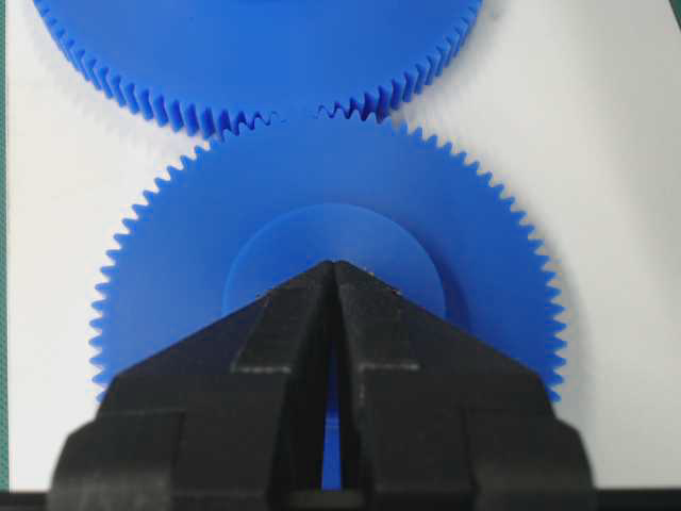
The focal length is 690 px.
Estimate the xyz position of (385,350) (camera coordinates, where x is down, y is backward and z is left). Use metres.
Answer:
(0.012, -0.093, -0.007)

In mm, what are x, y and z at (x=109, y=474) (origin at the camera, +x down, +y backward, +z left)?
(20, -67, 22)

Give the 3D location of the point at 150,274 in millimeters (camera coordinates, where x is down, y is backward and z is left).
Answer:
(2, -175, 47)

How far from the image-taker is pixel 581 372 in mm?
197

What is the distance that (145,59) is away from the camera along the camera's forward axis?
0.199 m

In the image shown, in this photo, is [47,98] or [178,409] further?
[47,98]

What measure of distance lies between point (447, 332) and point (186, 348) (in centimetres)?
3.8

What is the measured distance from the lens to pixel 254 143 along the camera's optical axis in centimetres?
18.0

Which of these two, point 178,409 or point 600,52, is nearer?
point 178,409

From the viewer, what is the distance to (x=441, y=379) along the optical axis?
0.275 feet

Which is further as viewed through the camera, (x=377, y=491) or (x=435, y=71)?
(x=435, y=71)

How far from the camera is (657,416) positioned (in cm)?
19.4

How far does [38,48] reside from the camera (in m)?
0.222

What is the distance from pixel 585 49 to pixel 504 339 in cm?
10.6

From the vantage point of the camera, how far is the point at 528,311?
178 mm

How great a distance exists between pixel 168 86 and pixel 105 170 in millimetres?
35

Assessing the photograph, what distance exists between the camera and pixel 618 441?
19.3 cm

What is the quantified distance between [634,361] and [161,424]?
0.163 m

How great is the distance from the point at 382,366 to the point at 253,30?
144mm

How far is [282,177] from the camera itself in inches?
7.03

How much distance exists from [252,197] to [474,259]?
0.059 metres
